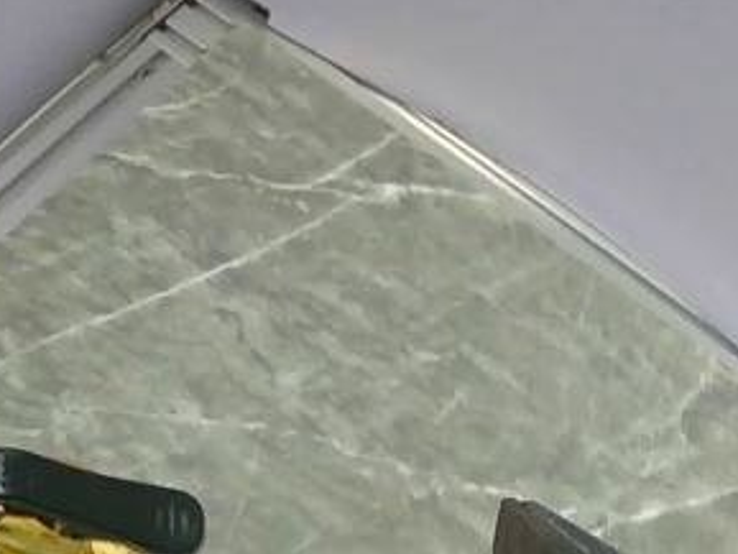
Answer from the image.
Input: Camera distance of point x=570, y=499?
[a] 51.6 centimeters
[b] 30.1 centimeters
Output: [a]
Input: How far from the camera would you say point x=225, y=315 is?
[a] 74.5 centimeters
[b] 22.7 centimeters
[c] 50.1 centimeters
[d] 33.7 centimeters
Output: [c]
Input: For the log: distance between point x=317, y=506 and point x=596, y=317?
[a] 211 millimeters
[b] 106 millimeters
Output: [a]
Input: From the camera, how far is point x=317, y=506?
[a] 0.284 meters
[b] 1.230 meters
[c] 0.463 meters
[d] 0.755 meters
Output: [c]
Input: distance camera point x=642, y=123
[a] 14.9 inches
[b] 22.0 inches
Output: [b]
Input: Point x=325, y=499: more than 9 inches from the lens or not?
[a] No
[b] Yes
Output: [b]
